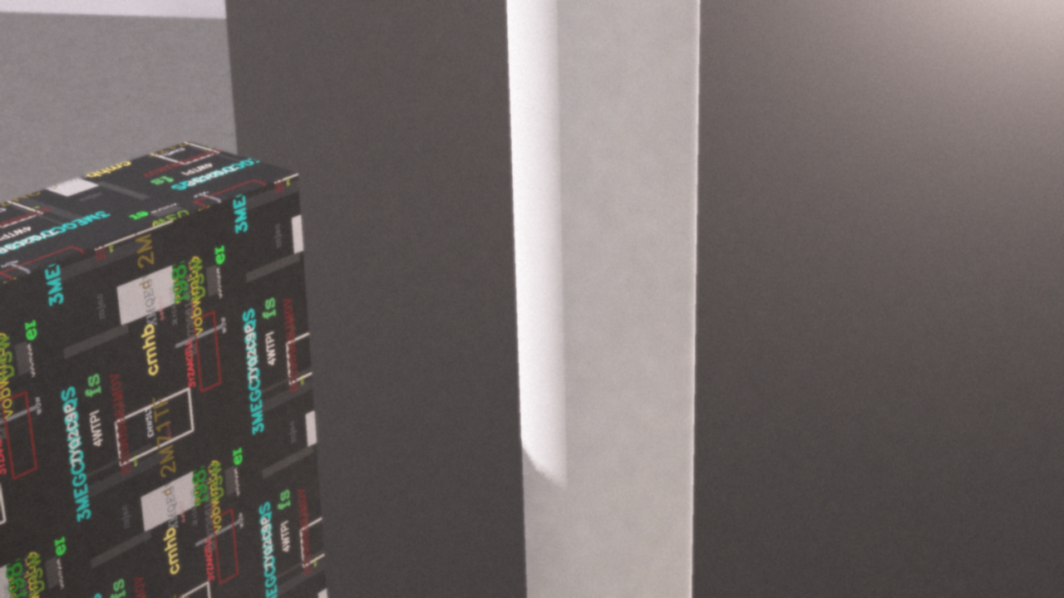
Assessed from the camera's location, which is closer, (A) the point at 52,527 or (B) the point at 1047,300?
(A) the point at 52,527

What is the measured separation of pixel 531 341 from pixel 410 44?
54.1cm

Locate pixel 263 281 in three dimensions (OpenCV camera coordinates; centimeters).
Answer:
(-9.2, -0.6, 62.1)

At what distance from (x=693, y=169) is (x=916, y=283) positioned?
56.6 cm

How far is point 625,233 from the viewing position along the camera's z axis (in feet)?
1.506

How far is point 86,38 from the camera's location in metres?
5.087

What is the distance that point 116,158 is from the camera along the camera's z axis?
13.585ft

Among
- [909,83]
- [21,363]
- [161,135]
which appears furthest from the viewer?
[161,135]

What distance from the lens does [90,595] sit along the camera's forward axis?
0.594 meters

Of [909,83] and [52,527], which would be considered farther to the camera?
[909,83]

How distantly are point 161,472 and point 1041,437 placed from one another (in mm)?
593

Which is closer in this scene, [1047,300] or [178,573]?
[178,573]

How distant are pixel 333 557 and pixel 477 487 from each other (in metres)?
0.110

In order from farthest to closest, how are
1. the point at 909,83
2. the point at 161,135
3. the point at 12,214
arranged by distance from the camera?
the point at 161,135
the point at 909,83
the point at 12,214

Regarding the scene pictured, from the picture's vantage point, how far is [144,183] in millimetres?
612

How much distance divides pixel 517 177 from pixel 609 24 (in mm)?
54

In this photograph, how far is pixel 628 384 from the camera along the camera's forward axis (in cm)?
47.8

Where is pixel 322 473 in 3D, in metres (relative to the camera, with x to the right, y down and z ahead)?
(-0.129, 0.108, 1.120)

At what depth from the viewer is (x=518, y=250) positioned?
48.0 centimetres

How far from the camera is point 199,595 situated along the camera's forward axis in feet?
2.079

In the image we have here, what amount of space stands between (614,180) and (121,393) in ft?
0.686

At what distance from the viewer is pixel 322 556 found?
681mm

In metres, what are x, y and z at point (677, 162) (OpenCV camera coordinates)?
(0.037, -0.034, 0.458)
